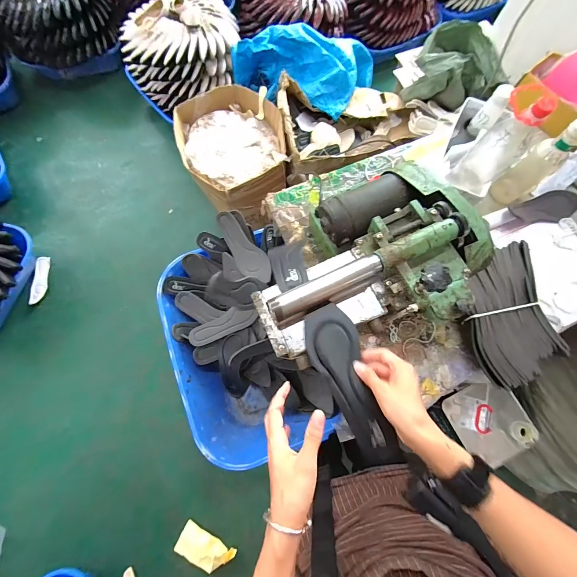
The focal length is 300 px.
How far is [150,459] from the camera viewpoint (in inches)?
49.00

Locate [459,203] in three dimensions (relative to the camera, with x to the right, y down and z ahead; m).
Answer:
(0.291, -0.144, 0.502)

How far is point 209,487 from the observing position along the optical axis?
1.199 m

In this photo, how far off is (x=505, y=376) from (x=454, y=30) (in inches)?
44.68

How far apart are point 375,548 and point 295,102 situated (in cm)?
146.5

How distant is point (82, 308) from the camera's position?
54.64 inches

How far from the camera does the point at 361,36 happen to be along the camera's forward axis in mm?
1618

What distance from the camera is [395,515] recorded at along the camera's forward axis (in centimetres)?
39.9

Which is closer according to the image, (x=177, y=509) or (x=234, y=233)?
(x=234, y=233)

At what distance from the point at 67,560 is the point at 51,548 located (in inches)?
3.07

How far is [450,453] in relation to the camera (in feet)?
1.070

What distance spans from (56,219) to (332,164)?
4.556 feet

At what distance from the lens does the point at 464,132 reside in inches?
30.23

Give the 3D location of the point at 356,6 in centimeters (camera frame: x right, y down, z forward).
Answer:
(34.3, -143.5, 150.5)

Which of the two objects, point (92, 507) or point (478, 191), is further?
point (92, 507)

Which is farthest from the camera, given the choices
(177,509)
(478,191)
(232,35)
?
(232,35)

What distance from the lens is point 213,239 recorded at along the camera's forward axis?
0.837 m

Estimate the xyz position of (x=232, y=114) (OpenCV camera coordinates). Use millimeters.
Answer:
(-231, -723, 1227)

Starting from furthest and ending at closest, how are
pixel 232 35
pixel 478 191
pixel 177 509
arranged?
pixel 232 35 → pixel 177 509 → pixel 478 191

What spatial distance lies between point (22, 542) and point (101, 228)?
132.0cm

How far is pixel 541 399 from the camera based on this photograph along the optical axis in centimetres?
94.0

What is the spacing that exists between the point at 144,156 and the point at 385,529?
5.901 ft

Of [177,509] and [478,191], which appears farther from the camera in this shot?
[177,509]
